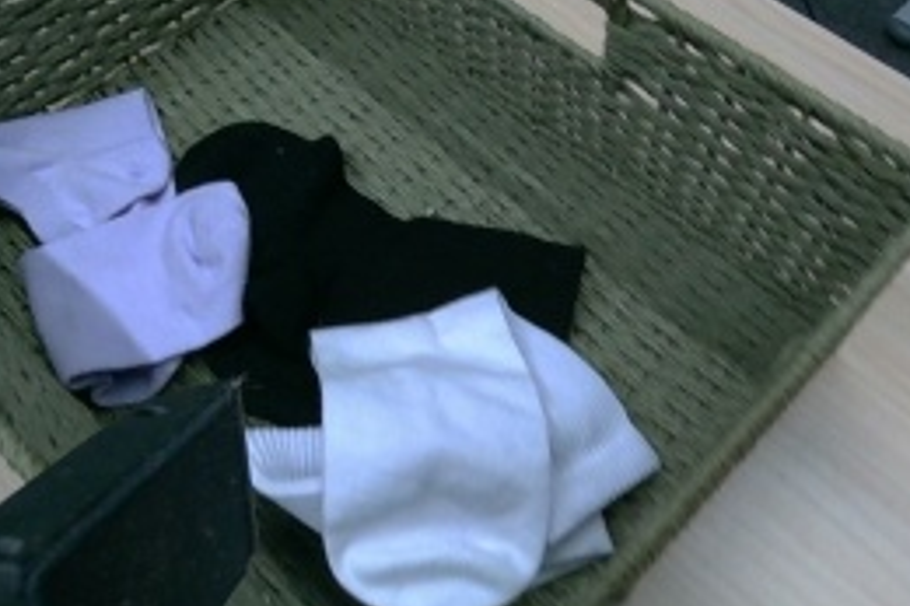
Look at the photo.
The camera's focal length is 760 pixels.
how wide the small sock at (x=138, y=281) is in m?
0.090 meters.

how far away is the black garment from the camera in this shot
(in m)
0.348 meters.

